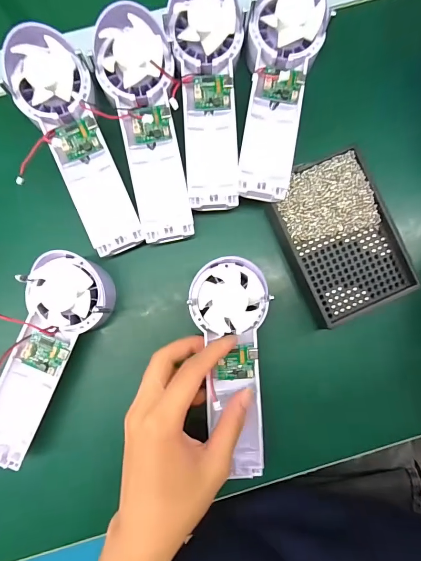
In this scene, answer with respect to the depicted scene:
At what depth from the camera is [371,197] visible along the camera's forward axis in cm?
29.3

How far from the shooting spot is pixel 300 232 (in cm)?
29.4

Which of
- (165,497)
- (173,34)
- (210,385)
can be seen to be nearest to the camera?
(165,497)

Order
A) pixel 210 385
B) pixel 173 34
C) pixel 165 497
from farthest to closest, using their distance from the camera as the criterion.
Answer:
1. pixel 173 34
2. pixel 210 385
3. pixel 165 497

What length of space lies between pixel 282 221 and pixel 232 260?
5.8cm

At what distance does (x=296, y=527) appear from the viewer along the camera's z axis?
1.070 feet

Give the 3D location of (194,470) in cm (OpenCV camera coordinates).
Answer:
(-1.1, 12.6, 21.7)

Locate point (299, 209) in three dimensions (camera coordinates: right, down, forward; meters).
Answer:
(0.075, -0.059, 0.291)

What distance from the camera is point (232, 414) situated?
0.816 ft

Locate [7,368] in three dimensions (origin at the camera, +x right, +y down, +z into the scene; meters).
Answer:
(-0.163, 0.071, 0.265)

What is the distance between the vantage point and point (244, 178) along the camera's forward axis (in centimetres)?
27.7

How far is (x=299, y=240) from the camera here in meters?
0.295

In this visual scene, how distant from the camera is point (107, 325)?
297 mm

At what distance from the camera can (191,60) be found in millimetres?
289

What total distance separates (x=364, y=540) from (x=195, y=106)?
0.406 meters

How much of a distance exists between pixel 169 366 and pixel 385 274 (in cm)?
20.2

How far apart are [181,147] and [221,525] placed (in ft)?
1.231

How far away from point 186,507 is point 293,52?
0.358 metres

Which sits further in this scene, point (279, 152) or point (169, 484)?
point (279, 152)

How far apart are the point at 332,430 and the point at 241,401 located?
0.127 metres

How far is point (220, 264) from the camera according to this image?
0.274 m

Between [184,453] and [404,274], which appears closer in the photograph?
[184,453]
